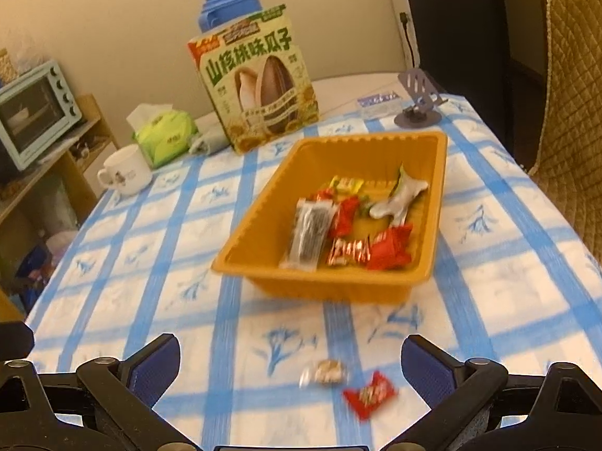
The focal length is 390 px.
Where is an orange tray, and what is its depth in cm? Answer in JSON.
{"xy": [260, 214], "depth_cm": 45.4}
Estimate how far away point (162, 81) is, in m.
1.365
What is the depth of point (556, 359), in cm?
26.8
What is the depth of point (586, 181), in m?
0.747
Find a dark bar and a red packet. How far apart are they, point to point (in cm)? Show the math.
Dark bar: pixel (310, 231), depth ~ 43.8 cm
Red packet: pixel (369, 394), depth ~ 29.0 cm
Difference in the image plane ~ 13.9 cm
Depth difference = 43.8 - 29.0 = 14.8 cm
Straight-line distance = sqrt(difference in the image plane**2 + depth difference**2) = sqrt(13.9**2 + 14.8**2) = 20.3 cm
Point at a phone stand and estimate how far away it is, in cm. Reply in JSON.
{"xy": [420, 99], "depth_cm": 61.0}
